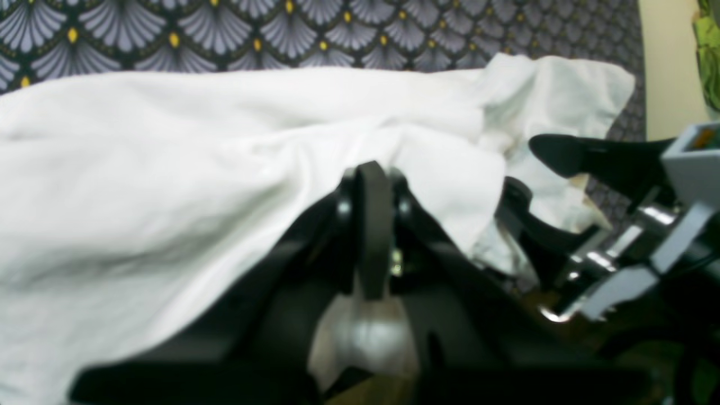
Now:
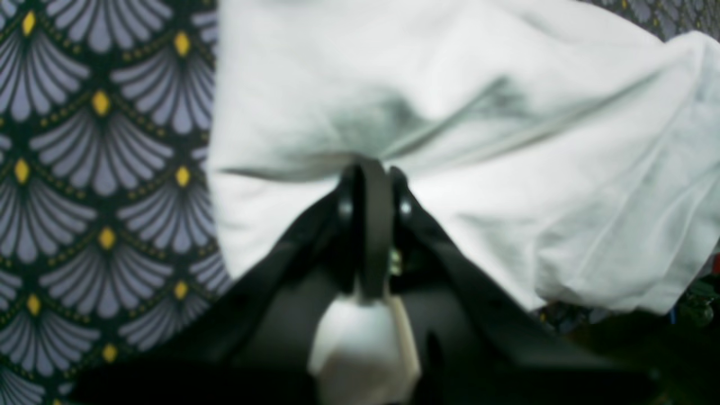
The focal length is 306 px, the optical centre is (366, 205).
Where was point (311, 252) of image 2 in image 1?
on the gripper
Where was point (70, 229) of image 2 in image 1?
out of view
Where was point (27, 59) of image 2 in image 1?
out of view
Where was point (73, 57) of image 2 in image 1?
out of view
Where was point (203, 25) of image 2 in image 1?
out of view
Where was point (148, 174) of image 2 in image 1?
out of view
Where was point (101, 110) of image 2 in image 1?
out of view
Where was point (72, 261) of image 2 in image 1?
out of view
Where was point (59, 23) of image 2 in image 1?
out of view
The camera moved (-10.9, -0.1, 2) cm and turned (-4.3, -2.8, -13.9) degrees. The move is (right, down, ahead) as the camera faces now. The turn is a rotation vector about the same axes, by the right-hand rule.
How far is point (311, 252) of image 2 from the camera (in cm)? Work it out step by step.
Same point in image 1: it moves with the camera, so can't triangulate
Depth by eye ≈ 8.5 cm
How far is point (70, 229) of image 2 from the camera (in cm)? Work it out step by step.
Same point in image 1: out of view, so can't triangulate
Depth by eye ≈ 8.6 cm
